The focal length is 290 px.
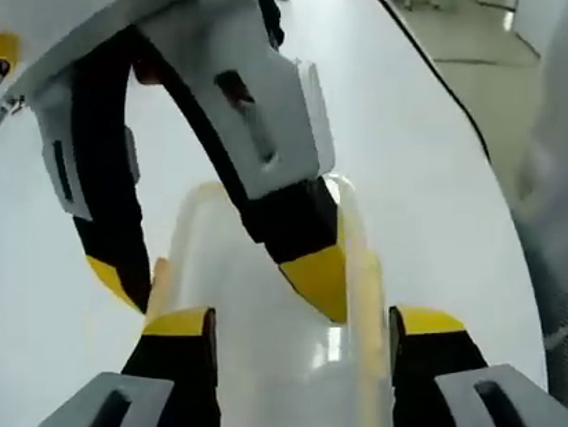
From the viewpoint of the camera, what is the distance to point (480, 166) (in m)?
0.232

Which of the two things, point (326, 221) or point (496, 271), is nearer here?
point (326, 221)

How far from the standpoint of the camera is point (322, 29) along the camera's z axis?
16.61 inches

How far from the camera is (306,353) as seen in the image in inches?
7.21

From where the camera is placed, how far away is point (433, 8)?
7.187ft

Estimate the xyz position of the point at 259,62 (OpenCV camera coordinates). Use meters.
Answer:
(-0.006, -0.034, 0.061)

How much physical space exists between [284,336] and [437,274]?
0.389 ft

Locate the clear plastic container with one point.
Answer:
(275,402)

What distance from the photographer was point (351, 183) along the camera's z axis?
0.814ft

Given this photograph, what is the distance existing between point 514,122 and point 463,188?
5.473 ft

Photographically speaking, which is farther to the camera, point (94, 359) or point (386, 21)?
point (386, 21)

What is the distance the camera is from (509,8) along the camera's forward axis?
202.2 centimetres

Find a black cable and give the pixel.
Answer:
(402,24)

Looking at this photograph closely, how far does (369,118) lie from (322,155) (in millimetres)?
243

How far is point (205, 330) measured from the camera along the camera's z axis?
9.1cm

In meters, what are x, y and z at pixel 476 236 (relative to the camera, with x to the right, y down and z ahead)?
(0.153, 0.024, 0.199)

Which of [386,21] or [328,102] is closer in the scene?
[328,102]

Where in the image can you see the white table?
[6,296]

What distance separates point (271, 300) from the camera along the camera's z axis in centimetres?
20.7

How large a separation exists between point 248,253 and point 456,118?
257mm
